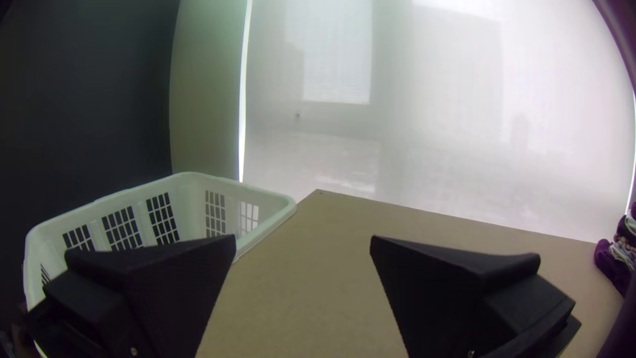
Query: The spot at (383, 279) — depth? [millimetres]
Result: 91 mm
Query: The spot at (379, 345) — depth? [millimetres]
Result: 171 mm
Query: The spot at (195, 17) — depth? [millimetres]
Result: 833 mm
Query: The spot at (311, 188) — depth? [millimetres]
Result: 772 mm
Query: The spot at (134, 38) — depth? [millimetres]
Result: 728 mm
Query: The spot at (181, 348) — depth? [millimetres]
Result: 56 mm
